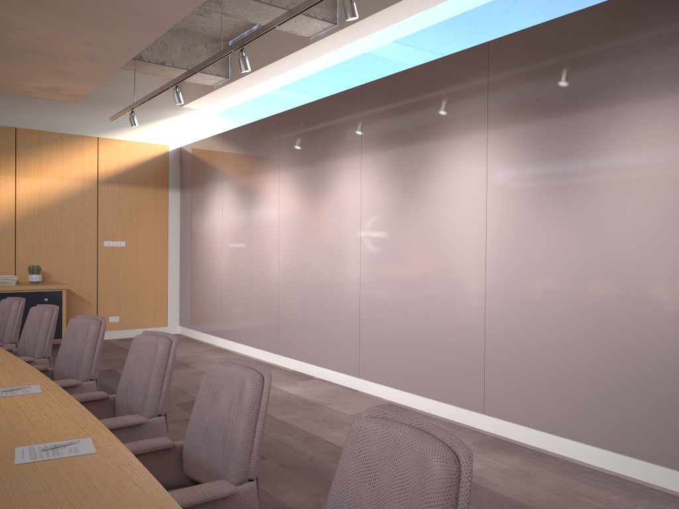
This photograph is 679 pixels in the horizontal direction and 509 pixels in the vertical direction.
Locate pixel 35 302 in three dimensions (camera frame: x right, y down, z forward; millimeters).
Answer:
(-3954, 625, 7649)

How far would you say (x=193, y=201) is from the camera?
29.9 ft

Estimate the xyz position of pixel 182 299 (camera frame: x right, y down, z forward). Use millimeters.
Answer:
(-2538, 721, 9476)

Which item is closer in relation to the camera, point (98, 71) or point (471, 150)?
point (471, 150)

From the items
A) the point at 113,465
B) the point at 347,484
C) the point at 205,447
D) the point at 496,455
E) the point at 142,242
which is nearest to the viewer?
the point at 347,484

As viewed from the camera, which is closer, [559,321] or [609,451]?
[609,451]

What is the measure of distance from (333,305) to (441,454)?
15.8 ft

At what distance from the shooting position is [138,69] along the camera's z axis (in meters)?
7.79

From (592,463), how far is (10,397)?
3.47m

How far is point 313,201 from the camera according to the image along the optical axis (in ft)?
21.3

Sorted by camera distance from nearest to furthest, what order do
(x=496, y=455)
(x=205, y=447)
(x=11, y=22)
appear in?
(x=205, y=447) < (x=496, y=455) < (x=11, y=22)

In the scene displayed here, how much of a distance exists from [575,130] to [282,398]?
3.43 meters

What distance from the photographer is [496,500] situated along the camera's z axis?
10.9ft

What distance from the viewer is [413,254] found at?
5.23 m

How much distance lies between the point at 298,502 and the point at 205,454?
1163mm

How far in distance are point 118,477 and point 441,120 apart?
4013 millimetres

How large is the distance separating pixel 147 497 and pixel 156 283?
8133 mm

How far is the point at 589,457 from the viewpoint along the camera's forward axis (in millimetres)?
3905

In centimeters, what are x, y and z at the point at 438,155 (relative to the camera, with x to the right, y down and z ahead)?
(84, -84, 499)

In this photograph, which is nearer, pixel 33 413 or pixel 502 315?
pixel 33 413

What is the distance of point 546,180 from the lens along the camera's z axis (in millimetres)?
4159

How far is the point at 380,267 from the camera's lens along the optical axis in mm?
5583

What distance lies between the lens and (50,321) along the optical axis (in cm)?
435
